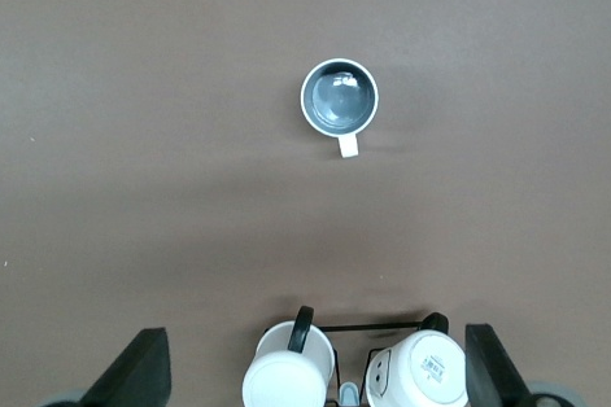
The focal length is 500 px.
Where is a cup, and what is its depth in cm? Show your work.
Location: (340, 97)
Opposite edges: (317, 130), (372, 75)
Size in the image = √((372 - 317)² + (130 - 75)²) = 78 px
Actual size ≈ 8.8 cm
Distance from the camera = focal length · actual size / size in the image = 500 · 8.8 / 78 = 56.4 cm
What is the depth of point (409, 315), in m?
0.648
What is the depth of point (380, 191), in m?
0.632
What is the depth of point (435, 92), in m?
0.618
